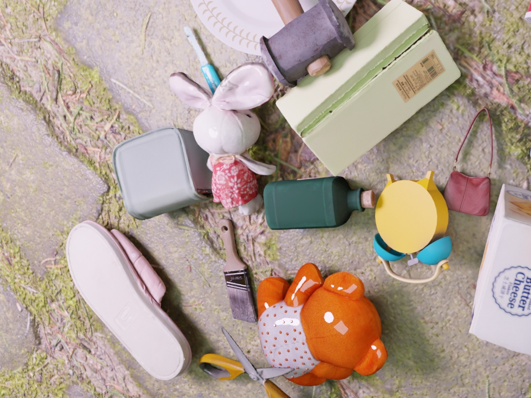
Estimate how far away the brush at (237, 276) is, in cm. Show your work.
Opposite edges: (224, 218), (246, 321)
Real size parallel to the image plane ≈ 14.8 cm
Size in pixels = √((246 − 224)² + (321 − 218)²) = 105 px
Focal length ≈ 510 px
Depth = focal length × real size ÷ size in pixels = 510 × 14.8 ÷ 105 = 71.9 cm
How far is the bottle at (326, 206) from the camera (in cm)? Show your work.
Opposite edges: (264, 208), (374, 199)
Real size parallel to the image plane ≈ 13.6 cm
Size in pixels = √((374 − 264)² + (208 − 199)²) = 110 px
Depth = focal length × real size ÷ size in pixels = 510 × 13.6 ÷ 110 = 63.1 cm
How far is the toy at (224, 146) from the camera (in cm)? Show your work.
Opposite edges: (245, 63), (245, 214)
Real size parallel to the image plane ≈ 18.8 cm
Size in pixels = 214 − 63 = 151 px
Depth = focal length × real size ÷ size in pixels = 510 × 18.8 ÷ 151 = 63.5 cm
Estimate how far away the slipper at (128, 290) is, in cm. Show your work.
Opposite edges: (72, 227), (188, 366)
Real size parallel to the image plane ≈ 27.1 cm
Size in pixels = √((188 − 72)² + (366 − 227)²) = 181 px
Depth = focal length × real size ÷ size in pixels = 510 × 27.1 ÷ 181 = 76.4 cm
